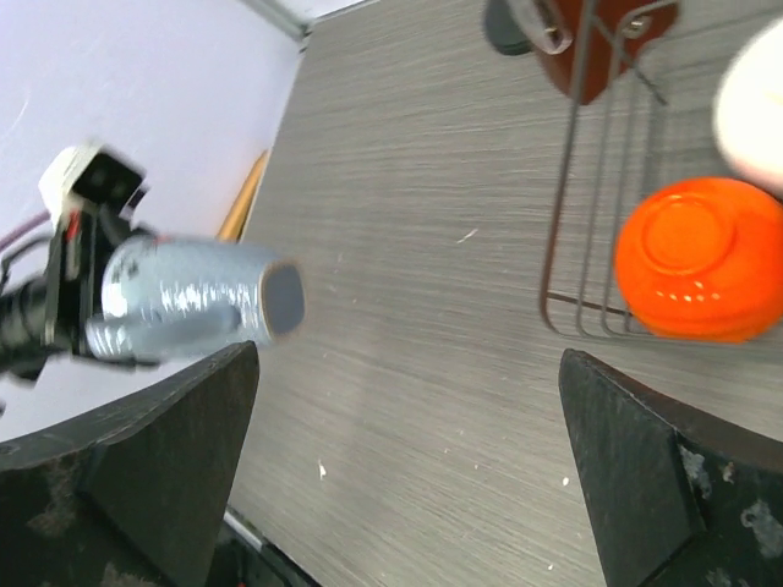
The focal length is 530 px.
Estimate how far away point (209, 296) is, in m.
0.250
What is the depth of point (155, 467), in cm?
9.2
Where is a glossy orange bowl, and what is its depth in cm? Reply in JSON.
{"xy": [710, 257], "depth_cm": 29.3}
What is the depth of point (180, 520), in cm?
10.1
